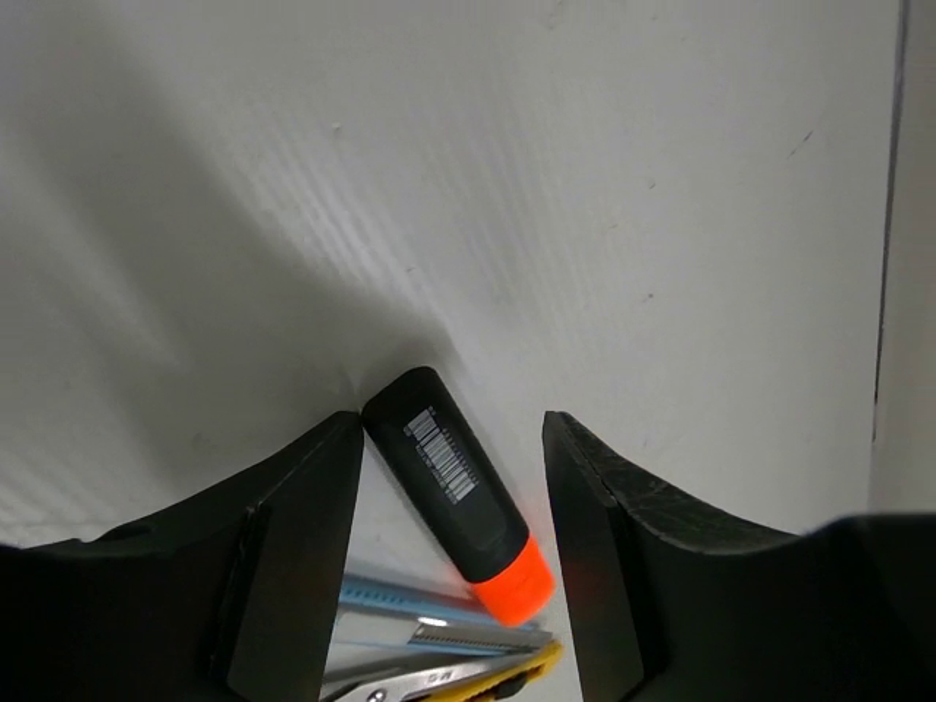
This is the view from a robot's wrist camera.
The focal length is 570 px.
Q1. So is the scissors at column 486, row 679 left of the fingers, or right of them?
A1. Right.

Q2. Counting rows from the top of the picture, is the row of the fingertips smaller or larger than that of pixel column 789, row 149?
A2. Larger.

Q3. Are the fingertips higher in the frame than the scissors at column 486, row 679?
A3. Yes.

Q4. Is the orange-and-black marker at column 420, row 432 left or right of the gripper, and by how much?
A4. Left by 0.8 cm.

